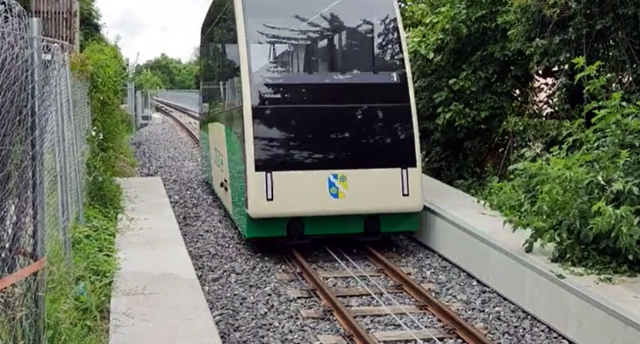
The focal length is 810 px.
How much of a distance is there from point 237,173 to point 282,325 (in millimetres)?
3005

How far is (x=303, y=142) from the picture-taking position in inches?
353

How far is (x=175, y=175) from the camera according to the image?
54.7 feet

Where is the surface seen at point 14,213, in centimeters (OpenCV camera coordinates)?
(-121, 17, 320)

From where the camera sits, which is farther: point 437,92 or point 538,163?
point 437,92

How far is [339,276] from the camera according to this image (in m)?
8.55

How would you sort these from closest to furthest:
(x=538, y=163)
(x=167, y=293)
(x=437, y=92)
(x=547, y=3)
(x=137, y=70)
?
1. (x=167, y=293)
2. (x=538, y=163)
3. (x=547, y=3)
4. (x=437, y=92)
5. (x=137, y=70)

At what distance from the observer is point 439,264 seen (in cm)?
902

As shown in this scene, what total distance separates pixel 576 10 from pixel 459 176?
12.3 ft

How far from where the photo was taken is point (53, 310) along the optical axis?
528 cm

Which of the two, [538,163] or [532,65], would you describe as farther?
[532,65]

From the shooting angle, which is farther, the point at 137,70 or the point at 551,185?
the point at 137,70

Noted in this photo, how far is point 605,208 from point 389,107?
3.17 meters

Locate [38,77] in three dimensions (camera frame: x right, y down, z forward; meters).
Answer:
(-1.16, -0.39, 3.35)

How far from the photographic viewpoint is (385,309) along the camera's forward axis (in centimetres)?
731

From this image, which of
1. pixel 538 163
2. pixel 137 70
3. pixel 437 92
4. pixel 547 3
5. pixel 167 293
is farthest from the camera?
pixel 137 70

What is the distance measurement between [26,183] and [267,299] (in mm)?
4652

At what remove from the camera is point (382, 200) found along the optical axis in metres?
9.06

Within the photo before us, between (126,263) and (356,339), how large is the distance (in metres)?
2.57

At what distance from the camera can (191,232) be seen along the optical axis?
426 inches

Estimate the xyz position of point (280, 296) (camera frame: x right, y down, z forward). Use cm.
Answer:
(-38, 121, 786)

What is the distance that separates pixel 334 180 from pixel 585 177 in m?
2.78

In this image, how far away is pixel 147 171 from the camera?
17.0 metres
